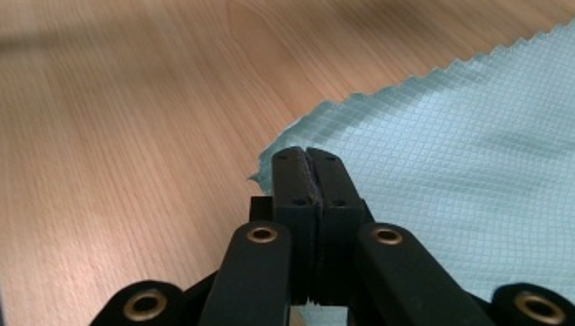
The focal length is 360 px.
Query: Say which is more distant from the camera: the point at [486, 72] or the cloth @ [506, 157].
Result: point at [486, 72]
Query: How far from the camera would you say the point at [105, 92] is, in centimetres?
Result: 16.7
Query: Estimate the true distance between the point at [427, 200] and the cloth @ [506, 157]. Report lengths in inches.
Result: 1.9
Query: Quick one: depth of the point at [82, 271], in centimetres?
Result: 12.4
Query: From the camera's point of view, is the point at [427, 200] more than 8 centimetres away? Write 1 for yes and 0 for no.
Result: 1
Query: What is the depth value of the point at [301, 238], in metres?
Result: 0.080
